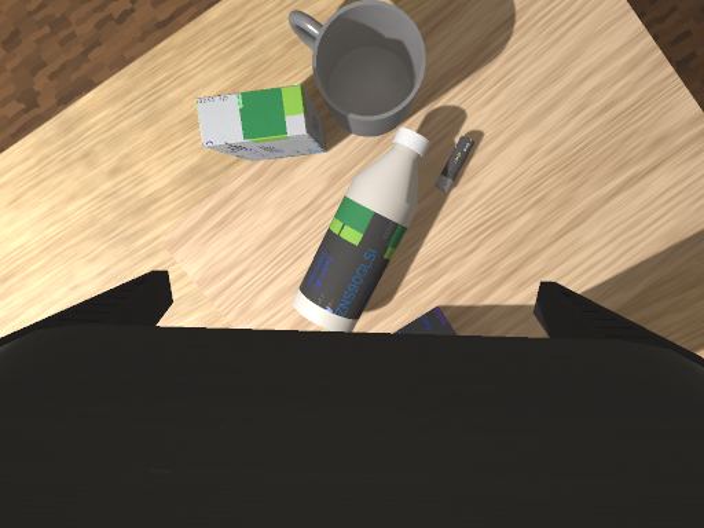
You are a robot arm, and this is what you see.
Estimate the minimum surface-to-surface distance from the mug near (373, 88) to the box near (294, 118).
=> 0.3 in.
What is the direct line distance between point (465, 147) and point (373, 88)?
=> 3.9 in.
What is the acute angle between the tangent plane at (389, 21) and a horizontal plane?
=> 90°.
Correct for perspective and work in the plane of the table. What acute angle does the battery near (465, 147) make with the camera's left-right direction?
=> 63°.
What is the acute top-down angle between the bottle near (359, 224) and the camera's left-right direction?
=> 63°.
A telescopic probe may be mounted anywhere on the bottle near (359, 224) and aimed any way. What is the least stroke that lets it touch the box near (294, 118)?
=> 1.4 in.
